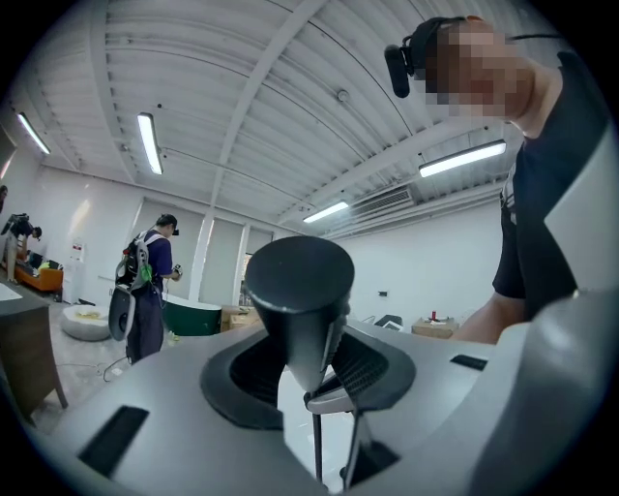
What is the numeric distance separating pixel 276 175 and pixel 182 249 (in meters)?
2.424

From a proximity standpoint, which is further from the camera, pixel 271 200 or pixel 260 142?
pixel 271 200

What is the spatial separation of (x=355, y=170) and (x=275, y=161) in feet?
3.813

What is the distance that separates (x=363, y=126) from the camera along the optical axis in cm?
126.5

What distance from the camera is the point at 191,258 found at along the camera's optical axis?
2612mm

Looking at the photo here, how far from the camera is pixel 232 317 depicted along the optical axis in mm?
2219

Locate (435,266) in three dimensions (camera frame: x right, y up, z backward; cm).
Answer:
(231.6, -32.3, -207.5)

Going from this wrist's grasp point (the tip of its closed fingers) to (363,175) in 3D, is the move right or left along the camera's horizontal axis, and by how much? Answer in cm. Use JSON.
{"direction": "right", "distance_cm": 78.2}

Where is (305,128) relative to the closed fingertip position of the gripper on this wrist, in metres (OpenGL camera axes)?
(-0.012, 1.414, -1.258)

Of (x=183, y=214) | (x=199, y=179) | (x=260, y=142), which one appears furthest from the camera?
(x=183, y=214)

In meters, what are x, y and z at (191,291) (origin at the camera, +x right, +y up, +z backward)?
(-2.339, -0.866, -2.466)

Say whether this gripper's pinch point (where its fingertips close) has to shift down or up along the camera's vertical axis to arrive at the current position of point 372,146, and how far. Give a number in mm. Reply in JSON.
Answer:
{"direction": "up", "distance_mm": 1325}

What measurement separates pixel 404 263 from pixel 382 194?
4.604 feet

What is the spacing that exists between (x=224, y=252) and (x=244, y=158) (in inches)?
83.11

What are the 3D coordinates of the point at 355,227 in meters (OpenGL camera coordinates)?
(1.103, 0.479, -3.103)

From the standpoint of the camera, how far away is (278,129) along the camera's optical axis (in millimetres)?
1388

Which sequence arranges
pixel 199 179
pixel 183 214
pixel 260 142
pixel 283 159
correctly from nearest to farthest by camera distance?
pixel 260 142
pixel 283 159
pixel 199 179
pixel 183 214

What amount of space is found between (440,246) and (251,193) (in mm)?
3698

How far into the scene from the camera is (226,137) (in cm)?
128.7

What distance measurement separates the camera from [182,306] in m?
1.898

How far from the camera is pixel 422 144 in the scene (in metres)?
1.157

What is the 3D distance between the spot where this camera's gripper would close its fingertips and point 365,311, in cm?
339.4

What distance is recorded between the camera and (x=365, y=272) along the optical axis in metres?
3.180

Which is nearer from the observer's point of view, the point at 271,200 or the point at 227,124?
the point at 227,124

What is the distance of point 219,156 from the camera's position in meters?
1.752

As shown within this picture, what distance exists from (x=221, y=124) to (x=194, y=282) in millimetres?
2833

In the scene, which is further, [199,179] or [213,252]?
[213,252]
